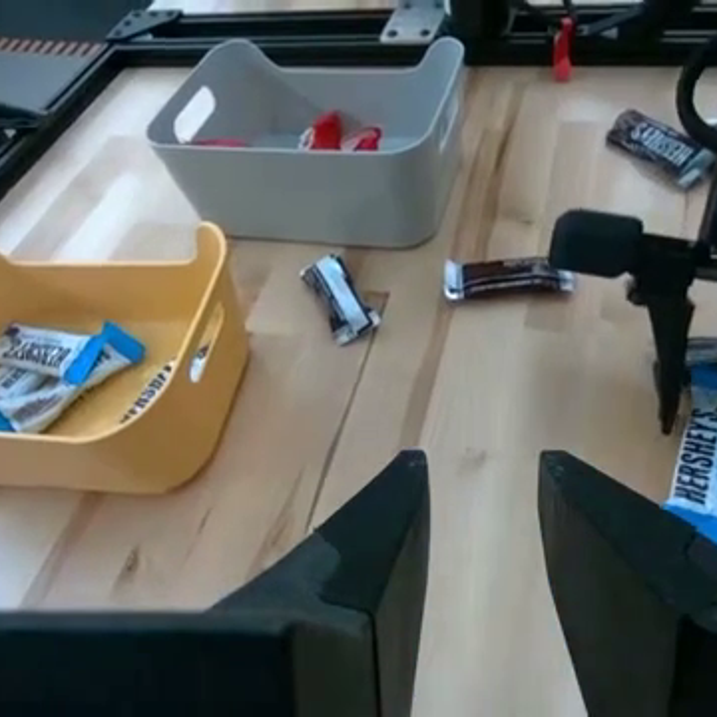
From the tips of the fingers, how far is it to the orange basket at (24, 379)?
=> 373 millimeters
